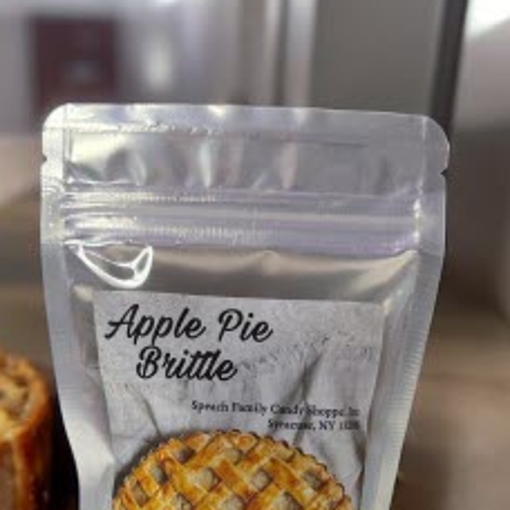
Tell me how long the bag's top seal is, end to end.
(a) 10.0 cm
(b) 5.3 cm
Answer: a
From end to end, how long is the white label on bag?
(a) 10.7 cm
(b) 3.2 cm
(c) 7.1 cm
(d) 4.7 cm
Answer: c
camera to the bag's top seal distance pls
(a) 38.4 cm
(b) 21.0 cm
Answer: a
